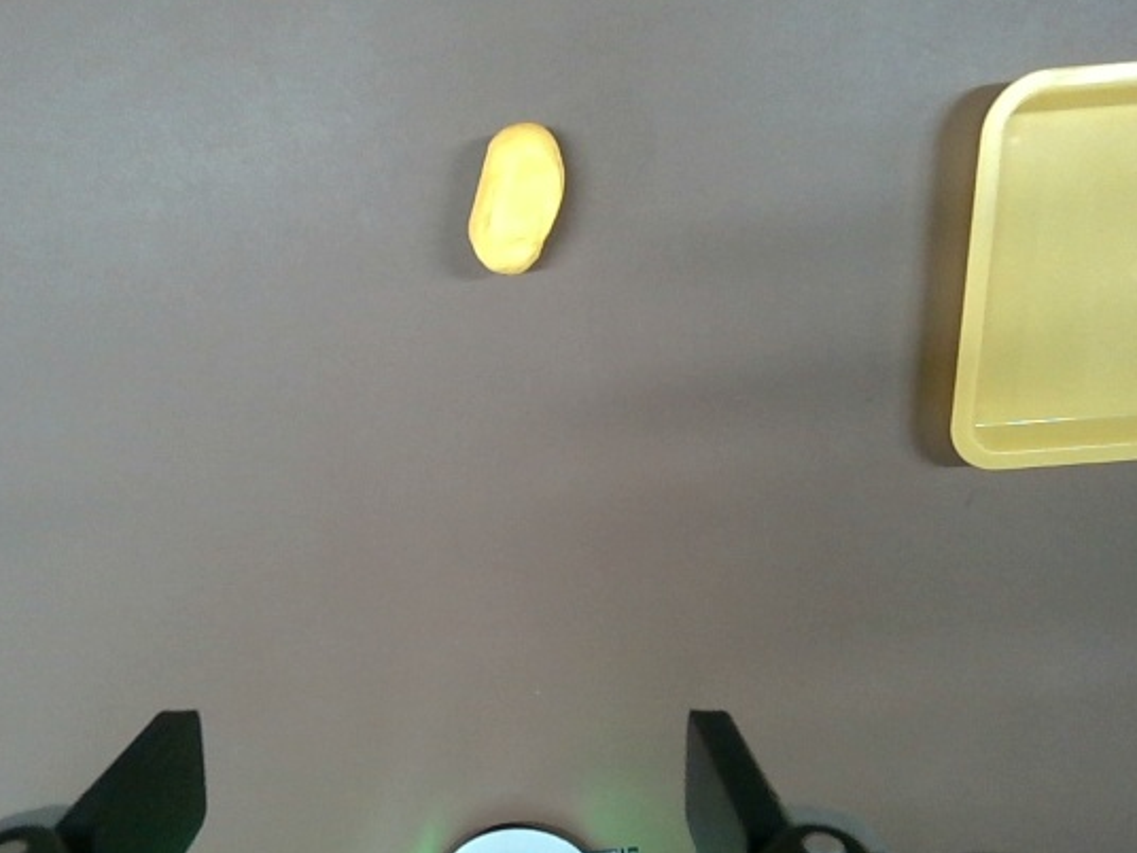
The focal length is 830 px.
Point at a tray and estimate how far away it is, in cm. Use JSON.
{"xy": [1065, 338], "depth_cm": 57.8}
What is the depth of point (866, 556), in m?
0.63
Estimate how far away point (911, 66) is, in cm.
52.5
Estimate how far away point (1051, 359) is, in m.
0.58
